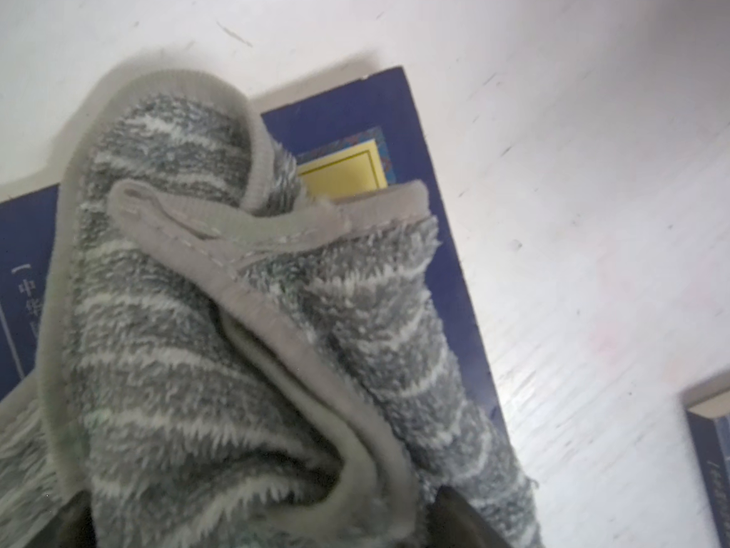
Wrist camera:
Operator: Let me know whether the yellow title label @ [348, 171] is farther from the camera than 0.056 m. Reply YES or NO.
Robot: YES
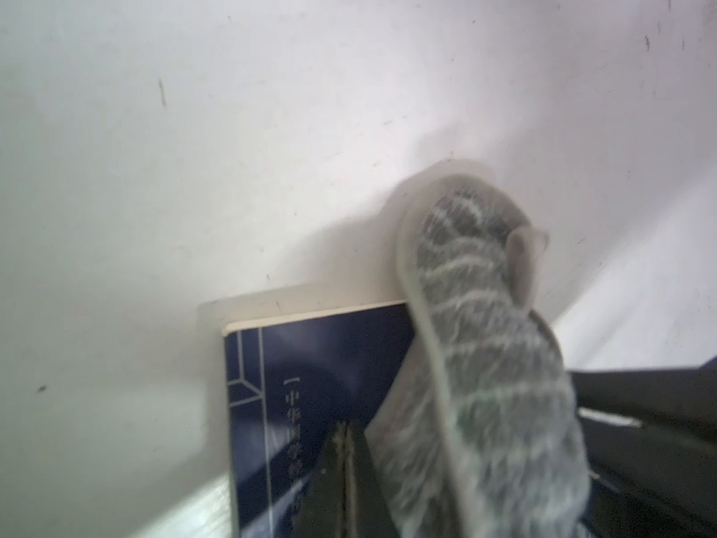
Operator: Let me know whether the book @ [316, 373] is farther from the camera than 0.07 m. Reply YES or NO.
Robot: YES
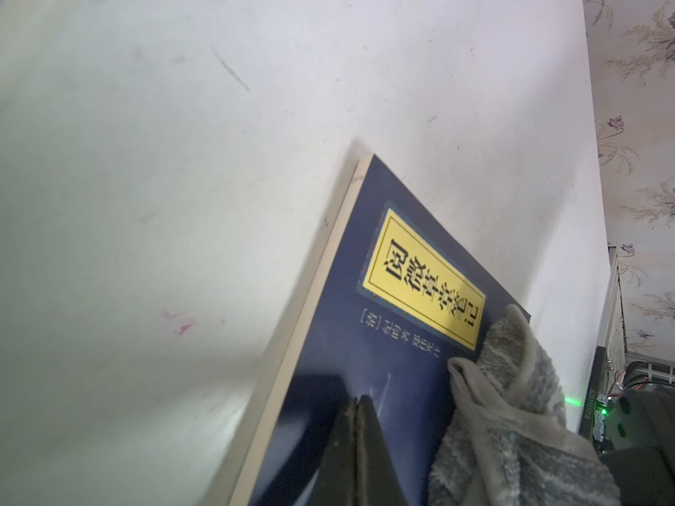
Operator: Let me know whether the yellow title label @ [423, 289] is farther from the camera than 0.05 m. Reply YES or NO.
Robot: YES
